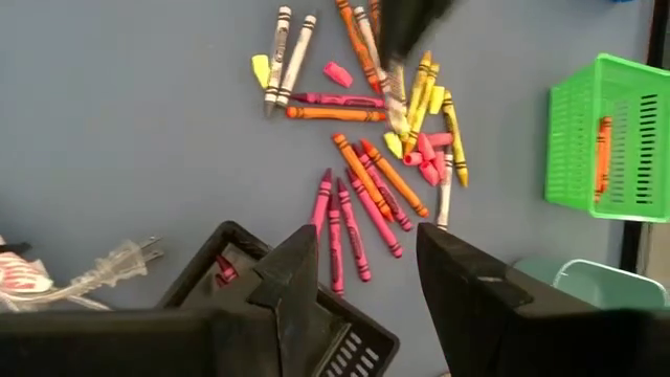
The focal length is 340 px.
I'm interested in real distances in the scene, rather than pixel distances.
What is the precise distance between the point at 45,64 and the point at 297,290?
0.26 meters

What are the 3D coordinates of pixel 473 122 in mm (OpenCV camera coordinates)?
(139, -64, 335)

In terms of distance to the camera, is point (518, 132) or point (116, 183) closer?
point (116, 183)

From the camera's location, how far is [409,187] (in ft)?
1.02

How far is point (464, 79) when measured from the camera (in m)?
0.33

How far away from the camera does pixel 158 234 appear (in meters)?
0.24

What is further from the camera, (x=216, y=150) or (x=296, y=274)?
(x=216, y=150)

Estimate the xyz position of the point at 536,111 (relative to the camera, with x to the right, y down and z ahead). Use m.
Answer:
(0.218, -0.081, 0.362)

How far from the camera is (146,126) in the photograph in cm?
24.3

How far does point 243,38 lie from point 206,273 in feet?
0.60

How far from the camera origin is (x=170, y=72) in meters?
0.25

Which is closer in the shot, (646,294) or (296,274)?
(296,274)

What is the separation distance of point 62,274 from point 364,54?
27.8 centimetres

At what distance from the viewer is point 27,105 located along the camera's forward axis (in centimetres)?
22.1

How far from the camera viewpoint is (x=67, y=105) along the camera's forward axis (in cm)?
22.8

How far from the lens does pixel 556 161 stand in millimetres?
350

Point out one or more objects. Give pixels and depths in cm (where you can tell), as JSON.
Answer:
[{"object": "black mesh basket", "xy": [356, 350]}, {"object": "pink crayon", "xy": [225, 268], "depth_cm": 25.1}]

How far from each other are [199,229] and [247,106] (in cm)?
10.1
